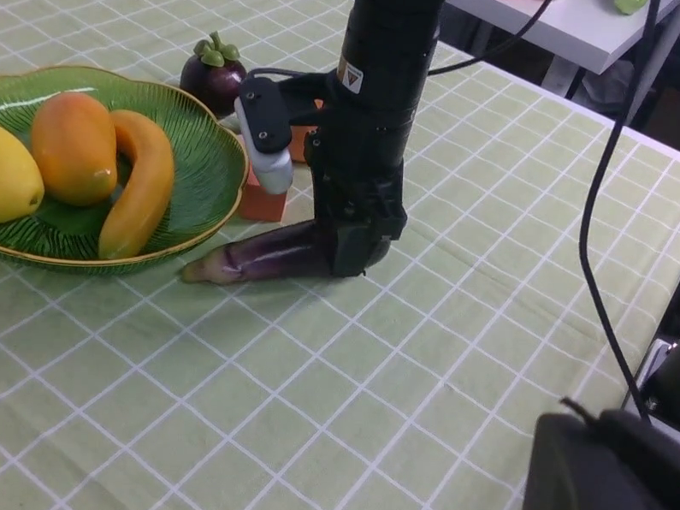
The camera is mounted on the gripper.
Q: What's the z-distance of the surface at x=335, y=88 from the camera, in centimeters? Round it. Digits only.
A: 48
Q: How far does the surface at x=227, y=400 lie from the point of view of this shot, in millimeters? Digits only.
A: 467
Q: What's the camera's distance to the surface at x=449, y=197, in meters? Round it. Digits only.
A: 0.68
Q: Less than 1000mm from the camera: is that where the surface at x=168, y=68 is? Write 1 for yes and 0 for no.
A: 1
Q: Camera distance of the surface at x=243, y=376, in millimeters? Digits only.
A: 485
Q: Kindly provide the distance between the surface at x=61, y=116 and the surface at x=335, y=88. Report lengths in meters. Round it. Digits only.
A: 0.21
